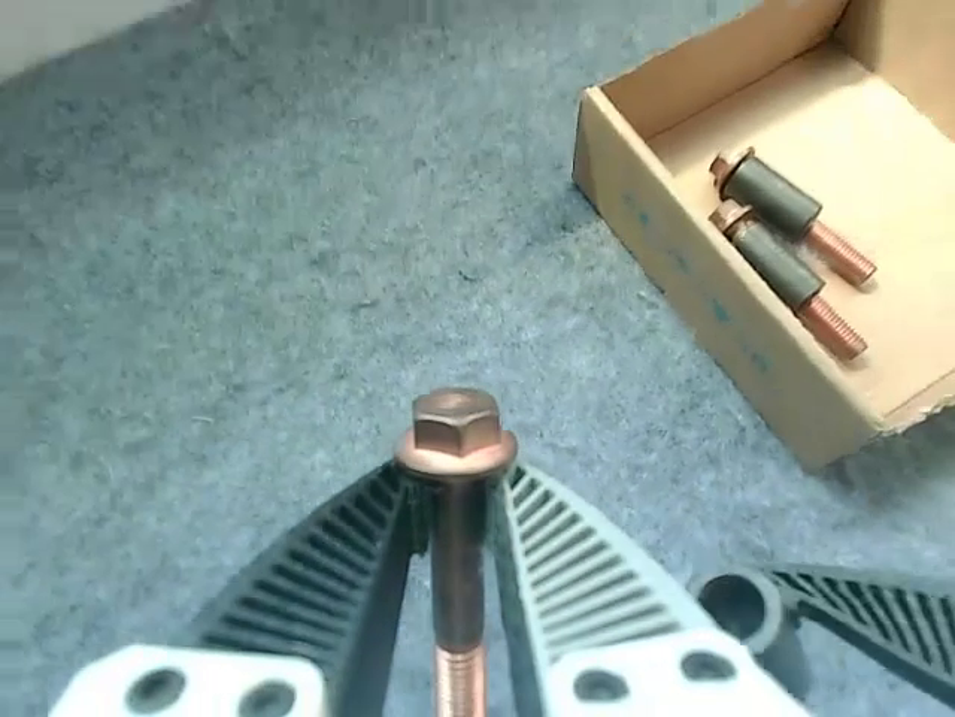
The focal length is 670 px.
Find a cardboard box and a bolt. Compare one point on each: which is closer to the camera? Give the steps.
Cardboard box: pixel (837, 85), depth ≈ 30.1 cm
Bolt: pixel (794, 283), depth ≈ 24.9 cm
Depths: 24.9 < 30.1
Answer: bolt
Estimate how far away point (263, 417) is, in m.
0.261
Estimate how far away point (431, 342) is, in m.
0.269
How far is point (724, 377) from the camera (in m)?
0.255
